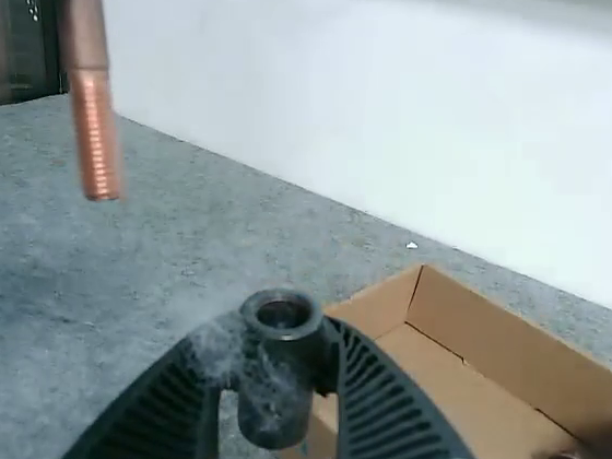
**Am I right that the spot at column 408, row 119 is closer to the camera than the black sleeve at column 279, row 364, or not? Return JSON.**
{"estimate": false}

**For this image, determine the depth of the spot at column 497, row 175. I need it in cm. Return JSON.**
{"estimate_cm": 43.0}

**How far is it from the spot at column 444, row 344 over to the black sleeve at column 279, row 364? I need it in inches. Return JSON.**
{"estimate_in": 10.1}

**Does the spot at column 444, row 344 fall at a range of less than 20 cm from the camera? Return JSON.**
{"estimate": false}

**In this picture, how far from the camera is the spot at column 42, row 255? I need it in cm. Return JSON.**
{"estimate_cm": 37.2}

